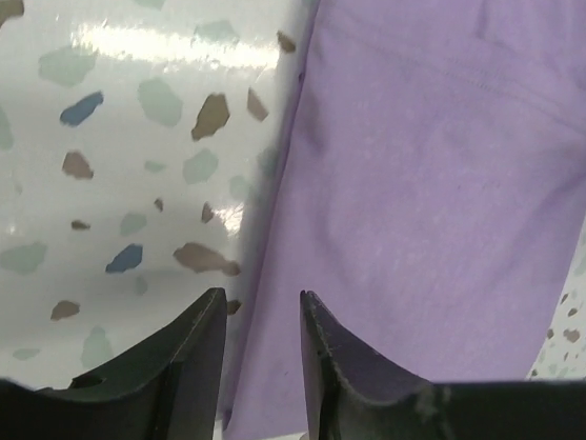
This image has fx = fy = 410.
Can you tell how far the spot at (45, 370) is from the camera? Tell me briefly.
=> Roughly 15.6 cm.
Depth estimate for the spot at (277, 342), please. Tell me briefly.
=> The camera is 19.7 cm from the spot at (277, 342).
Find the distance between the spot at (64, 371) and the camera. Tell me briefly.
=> I'd estimate 15.9 cm.
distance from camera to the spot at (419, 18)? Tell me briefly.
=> 19.6 cm or so.
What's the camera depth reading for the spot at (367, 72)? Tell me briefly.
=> About 19.0 cm.
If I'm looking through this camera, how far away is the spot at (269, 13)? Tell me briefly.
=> It's 16.2 cm away.
